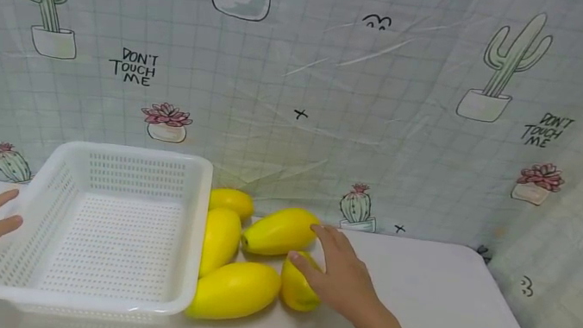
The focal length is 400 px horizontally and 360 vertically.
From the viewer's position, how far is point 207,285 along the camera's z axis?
0.55 meters

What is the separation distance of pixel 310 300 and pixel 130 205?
364mm

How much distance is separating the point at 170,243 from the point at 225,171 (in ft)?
0.55

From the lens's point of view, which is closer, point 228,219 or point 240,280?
point 240,280

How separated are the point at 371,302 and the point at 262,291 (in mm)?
164

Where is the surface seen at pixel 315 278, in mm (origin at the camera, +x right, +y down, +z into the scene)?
(29, 155, 496)

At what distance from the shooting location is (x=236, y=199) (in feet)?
2.32

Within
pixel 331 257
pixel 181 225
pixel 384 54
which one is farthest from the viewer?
pixel 181 225

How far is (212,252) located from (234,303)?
90mm

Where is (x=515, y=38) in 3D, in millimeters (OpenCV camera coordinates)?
(281, -175, 585)

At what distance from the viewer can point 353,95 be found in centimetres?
64.0

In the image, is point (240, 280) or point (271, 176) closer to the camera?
point (240, 280)

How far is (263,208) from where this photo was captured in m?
0.77

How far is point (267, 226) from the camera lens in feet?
2.13

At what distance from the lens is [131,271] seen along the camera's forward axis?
57.8 cm

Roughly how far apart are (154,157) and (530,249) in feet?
2.17

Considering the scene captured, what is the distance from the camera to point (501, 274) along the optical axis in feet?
2.51

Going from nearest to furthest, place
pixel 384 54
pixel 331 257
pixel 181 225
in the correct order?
1. pixel 331 257
2. pixel 384 54
3. pixel 181 225

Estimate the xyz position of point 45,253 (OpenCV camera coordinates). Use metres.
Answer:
(-0.369, 0.147, 0.555)

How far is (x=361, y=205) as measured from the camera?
771 mm

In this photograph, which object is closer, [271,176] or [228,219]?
[228,219]

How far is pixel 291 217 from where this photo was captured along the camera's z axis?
65.9 centimetres

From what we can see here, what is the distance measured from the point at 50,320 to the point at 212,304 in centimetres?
21.5
